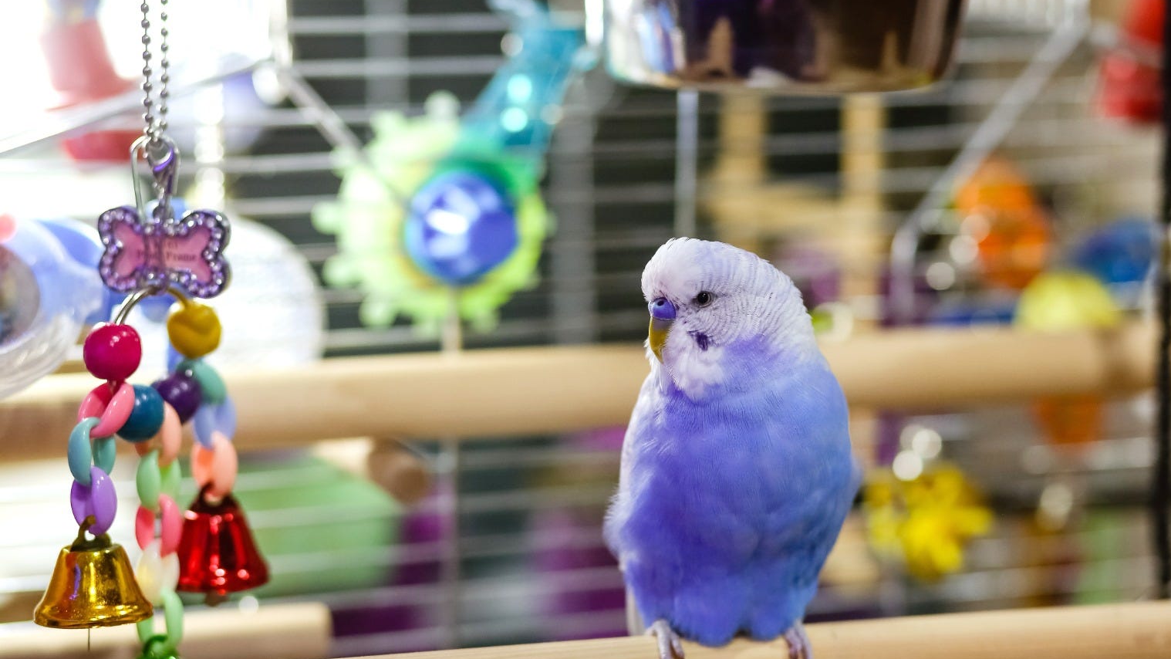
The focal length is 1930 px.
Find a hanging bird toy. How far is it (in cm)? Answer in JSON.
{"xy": [156, 408], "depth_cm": 47.1}
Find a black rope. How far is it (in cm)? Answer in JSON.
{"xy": [1165, 262], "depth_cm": 63.1}
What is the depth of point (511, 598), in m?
0.945
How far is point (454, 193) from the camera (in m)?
0.718
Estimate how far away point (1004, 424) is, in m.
1.028
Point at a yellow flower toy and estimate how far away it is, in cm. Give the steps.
Location: (923, 518)
Edge pixels: (864, 508), (987, 529)
Apparent span = √((987 - 864)² + (529 - 508)²) = 125 px
Real span ≈ 5.3 cm
Depth = focal length · real span / apparent span = 1930 · 5.3 / 125 = 81.8 cm
